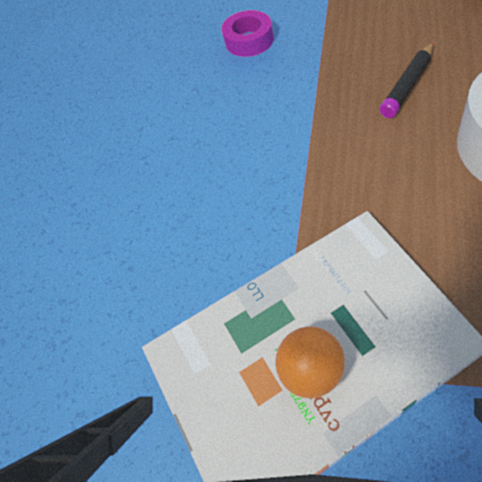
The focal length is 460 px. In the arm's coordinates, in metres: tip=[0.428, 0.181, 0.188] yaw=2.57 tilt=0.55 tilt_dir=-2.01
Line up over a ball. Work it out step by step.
Ball: at (309, 362)
Where the gripper would land: (331, 457)
Offset right in the image ≈ -0.010 m
Offset up in the image ≈ 0.045 m
Image right, in the arm's axes = (cos(yaw), sin(yaw)) = (cos(2.57), sin(2.57)) = (-0.841, 0.541)
Image up, in the arm's axes = (-sin(yaw), cos(yaw)) = (-0.541, -0.841)
Move = offset right × image right + offset up × image up = -0.010 × (-0.841, 0.541) + 0.045 × (-0.541, -0.841) = (-0.016, -0.043) m
New position = tip + move = (0.428, 0.181) + (-0.016, -0.043) = (0.412, 0.138) m
Distance to move = √((-0.016)² + (-0.043)²) = 0.046 m
Lined up before moving (within 0.02 m)? 0.046 ≥ 0.02, so no
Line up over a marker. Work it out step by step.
Marker: at (406, 82)
Where the gripper would land: (331, 457)
Offset right in the image ≈ 0.076 m
Offset up in the image ≈ 0.319 m
Image right, in the arm's axes = (cos(yaw), sin(yaw)) = (cos(2.57), sin(2.57)) = (-0.841, 0.541)
Image up, in the arm's axes = (-sin(yaw), cos(yaw)) = (-0.541, -0.841)
Move = offset right × image right + offset up × image up = 0.076 × (-0.841, 0.541) + 0.319 × (-0.541, -0.841) = (-0.236, -0.227) m
New position = tip + move = (0.428, 0.181) + (-0.236, -0.227) = (0.192, -0.046) m
Distance to move = √((-0.236)² + (-0.227)²) = 0.327 m
Lined up before moving (within 0.02 m)? 0.327 ≥ 0.02, so no
